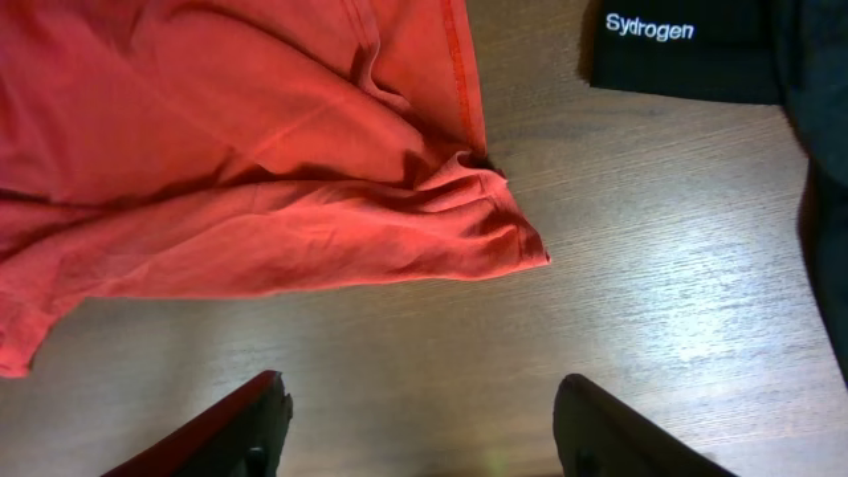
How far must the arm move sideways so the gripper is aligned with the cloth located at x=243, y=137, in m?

Maybe 0.123 meters left.

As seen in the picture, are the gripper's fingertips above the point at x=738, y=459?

Yes.

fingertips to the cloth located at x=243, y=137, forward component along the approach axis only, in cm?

I'd say 22.4 centimeters.

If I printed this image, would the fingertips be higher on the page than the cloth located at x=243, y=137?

No.

